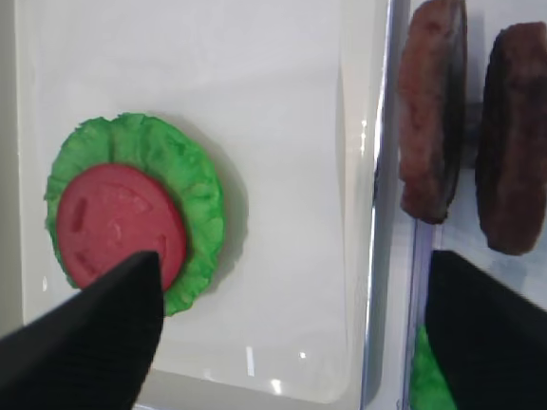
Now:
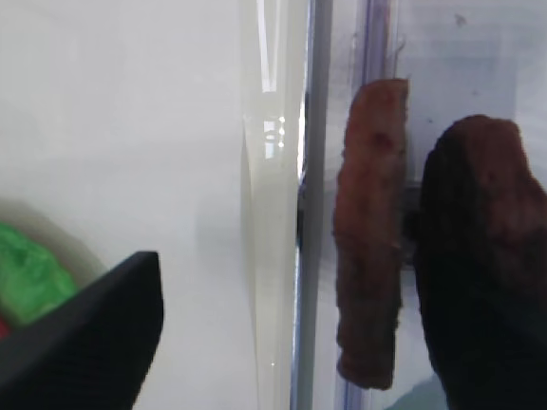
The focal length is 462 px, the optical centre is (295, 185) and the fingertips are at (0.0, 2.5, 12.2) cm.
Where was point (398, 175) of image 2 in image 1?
[442, 49]
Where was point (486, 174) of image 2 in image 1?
[510, 49]
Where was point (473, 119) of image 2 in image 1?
[514, 26]
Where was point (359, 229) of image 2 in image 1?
[412, 83]
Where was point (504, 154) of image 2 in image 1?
[527, 37]
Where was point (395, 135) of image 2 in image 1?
[443, 22]
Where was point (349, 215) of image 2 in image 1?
[407, 75]
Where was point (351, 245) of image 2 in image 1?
[407, 94]
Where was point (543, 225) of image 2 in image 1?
[545, 75]
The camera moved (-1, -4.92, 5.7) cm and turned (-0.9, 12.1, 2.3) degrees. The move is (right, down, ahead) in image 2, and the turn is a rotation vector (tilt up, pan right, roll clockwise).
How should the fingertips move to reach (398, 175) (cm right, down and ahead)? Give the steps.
Same point in image 1: (442, 49)
Lens distortion: small
Corrected for the turn = (442, 49) rotated by (0.9, -12.1, -2.3) degrees = (335, 43)
Parallax in y = 43 - 175 = -132 px
Pixels from centre = 43 - 185 = -142 px
Depth = (focal length * move down - pixels from centre * move ahead) / parallax = (462 * (-4.92) - (-142) * 5.7) / (-132) = (-2273.04 - (-809.4)) / (-132) = -1463.64 / (-132) = 11.1 cm
Right of the camera = (x - centre x) * depth / focal length = (398 - 295) * 11.1 / 462 = 2.5 cm
Down from the camera = (y - centre y) * depth / focal length = (175 - 185) * 11.1 / 462 = -0.2 cm
From the fingertips = (right, down, depth) - fingertips = (2.5, -0.2, 11.1) - (0.0, 2.5, 12.2) = (2.5, -2.7, -1.1) cm
Between the fingers? no
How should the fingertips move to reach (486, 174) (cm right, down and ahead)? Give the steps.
Same point in image 1: (510, 49)
Lens distortion: small
Corrected for the turn = (510, 49) rotated by (0.9, -12.1, -2.3) degrees = (396, 45)
Parallax in y = 45 - 174 = -129 px
Pixels from centre = 45 - 185 = -140 px
Depth = (focal length * move down - pixels from centre * move ahead) / parallax = (462 * (-4.92) - (-140) * 5.7) / (-129) = (-2273.04 - (-798)) / (-129) = -1475.04 / (-129) = 11.4 cm
Right of the camera = (x - centre x) * depth / focal length = (486 - 295) * 11.4 / 462 = 4.7 cm
Down from the camera = (y - centre y) * depth / focal length = (174 - 185) * 11.4 / 462 = -0.3 cm
From the fingertips = (right, down, depth) - fingertips = (4.7, -0.3, 11.4) - (0.0, 2.5, 12.2) = (4.7, -2.8, -0.8) cm
Between the fingers? no
